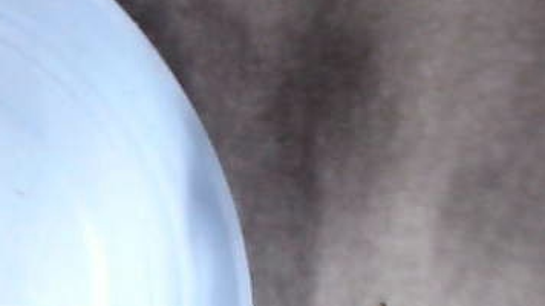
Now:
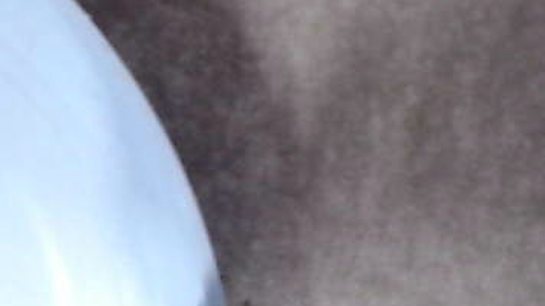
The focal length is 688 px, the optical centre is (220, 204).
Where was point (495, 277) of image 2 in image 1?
[456, 239]
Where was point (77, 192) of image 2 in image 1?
[107, 175]
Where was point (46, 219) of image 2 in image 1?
[80, 200]
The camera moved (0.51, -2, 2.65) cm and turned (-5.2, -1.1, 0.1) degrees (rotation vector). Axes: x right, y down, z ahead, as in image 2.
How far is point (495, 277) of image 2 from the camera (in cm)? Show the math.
Match in image 1: (456, 239)
Lens distortion: small
With the camera's turn undone = (456, 239) rotated by (5.2, 1.1, -0.1) degrees = (471, 176)
Disparity in y = 176 - 277 = -101 px
Pixels from centre = 176 - 204 = -28 px
Depth = (focal length * move down - pixels from centre * move ahead) / disparity = (688 * (-2) - (-28) * 2.65) / (-101) = (-1376 - (-74.2)) / (-101) = -1301.8 / (-101) = 12.9 cm
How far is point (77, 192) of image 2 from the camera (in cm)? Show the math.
Match in image 1: (107, 175)
Lens distortion: small
With the camera's turn undone = (107, 175) rotated by (5.2, 1.1, -0.1) degrees = (120, 112)
Disparity in y = 112 - 192 = -80 px
Pixels from centre = 112 - 204 = -92 px
Depth = (focal length * move down - pixels from centre * move ahead) / disparity = (688 * (-2) - (-92) * 2.65) / (-80) = (-1376 - (-243.8)) / (-80) = -1132.2 / (-80) = 14.2 cm
